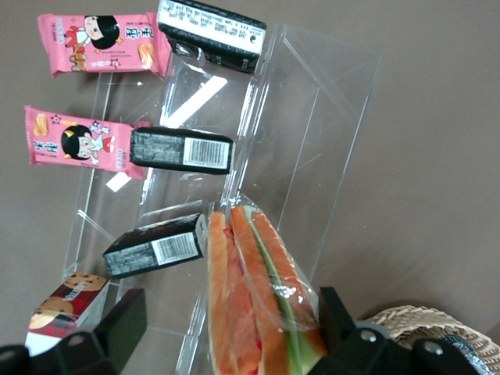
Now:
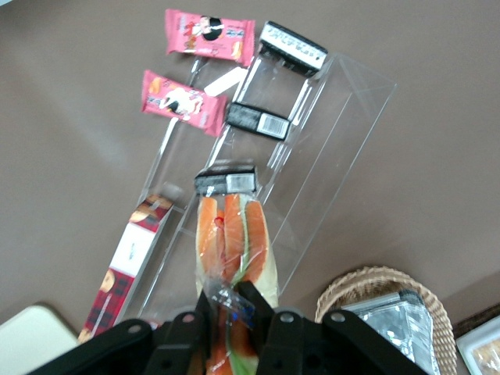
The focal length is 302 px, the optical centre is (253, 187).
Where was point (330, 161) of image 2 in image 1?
[309, 181]
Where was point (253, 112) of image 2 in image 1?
[171, 139]
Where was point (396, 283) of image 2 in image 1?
[430, 327]
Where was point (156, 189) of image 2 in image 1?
[87, 261]
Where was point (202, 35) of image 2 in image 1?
[93, 43]
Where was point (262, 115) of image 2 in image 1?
[186, 140]
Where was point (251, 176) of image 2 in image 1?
[190, 233]
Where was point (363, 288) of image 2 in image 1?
hidden
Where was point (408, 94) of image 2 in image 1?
[392, 78]
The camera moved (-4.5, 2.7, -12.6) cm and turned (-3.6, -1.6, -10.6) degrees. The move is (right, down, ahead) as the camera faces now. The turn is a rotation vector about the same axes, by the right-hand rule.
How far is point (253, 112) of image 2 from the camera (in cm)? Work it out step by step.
Match in image 1: (171, 139)
Lens distortion: small
Without the rotation = (171, 139) rotated by (3.6, 1.6, 10.6) degrees = (191, 106)
Parallax in x = 191 - 253 = -62 px
Pixels from centre = 191 - 253 = -62 px
Depth = (focal length * move right - pixels from centre * move ahead) / parallax = (302 * (-4.5) - (-62) * (-12.6)) / (-62) = (-1359 - 781.2) / (-62) = -2140.2 / (-62) = 34.5 cm
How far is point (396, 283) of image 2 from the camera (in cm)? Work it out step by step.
Match in image 1: (430, 327)
Lens distortion: small
Without the rotation = (430, 327) rotated by (3.6, 1.6, 10.6) degrees = (409, 337)
Parallax in y = 337 - 283 = 54 px
Pixels from centre = 337 - 187 = 150 px
Depth = (focal length * move down - pixels from centre * move ahead) / parallax = (302 * 2.7 - 150 * (-12.6)) / 54 = (815.4 - (-1890)) / 54 = 2705.4 / 54 = 50.1 cm
